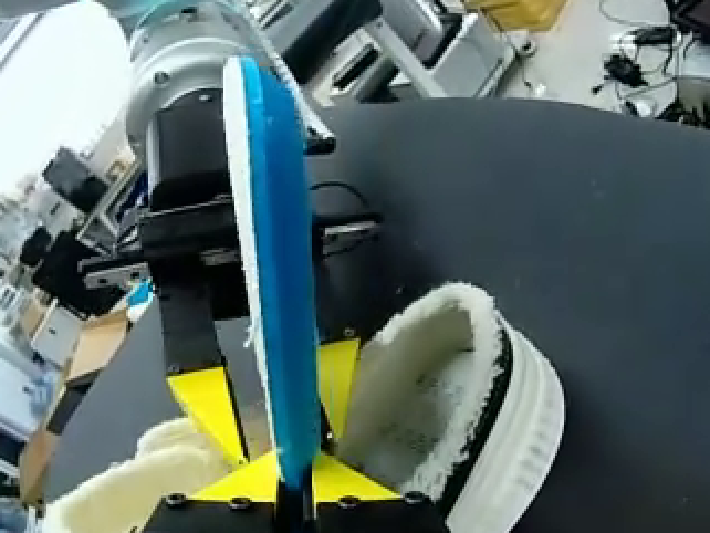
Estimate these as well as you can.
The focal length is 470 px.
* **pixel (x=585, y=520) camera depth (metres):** 0.126
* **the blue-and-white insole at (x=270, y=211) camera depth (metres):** 0.069
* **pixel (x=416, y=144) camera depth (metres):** 0.349
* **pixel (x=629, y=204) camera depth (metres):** 0.187
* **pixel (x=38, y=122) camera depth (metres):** 3.589
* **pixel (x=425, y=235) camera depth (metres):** 0.279
